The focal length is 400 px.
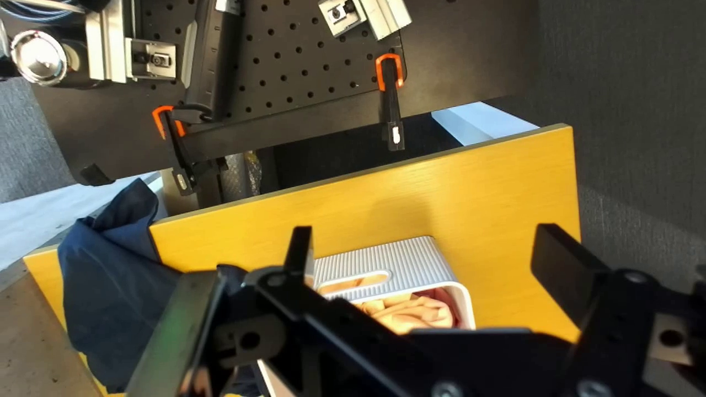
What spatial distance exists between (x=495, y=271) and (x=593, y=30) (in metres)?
1.10

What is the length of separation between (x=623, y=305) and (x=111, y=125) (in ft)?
2.07

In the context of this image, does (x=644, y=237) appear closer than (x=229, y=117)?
No

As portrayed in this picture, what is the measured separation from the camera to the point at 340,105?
54.6cm

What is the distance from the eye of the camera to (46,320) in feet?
2.27

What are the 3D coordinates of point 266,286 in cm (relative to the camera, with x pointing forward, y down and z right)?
(11.2, 2.4, -2.4)

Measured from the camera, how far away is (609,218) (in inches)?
60.30

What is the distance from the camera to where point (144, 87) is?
1.784ft

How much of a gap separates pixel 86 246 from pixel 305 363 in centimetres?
69.2

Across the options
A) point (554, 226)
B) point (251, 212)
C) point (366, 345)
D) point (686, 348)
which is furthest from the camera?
point (251, 212)

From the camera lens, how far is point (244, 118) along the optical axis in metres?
0.54

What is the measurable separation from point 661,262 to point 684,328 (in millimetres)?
1866

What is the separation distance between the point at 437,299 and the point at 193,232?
1.295ft

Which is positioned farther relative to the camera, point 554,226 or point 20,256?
point 20,256

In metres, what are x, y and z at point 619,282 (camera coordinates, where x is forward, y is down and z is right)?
(0.117, 0.024, 0.077)

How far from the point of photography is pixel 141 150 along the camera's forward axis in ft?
1.90

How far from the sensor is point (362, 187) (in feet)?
2.01

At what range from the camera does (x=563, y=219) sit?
0.62 m

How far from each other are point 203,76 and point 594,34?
1352mm

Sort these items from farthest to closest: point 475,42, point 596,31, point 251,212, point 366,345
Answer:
point 596,31 → point 251,212 → point 475,42 → point 366,345

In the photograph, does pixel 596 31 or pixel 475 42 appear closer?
pixel 475 42

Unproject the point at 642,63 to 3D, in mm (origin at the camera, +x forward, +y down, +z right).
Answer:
(1352, -457, 965)

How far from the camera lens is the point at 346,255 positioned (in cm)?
63.2
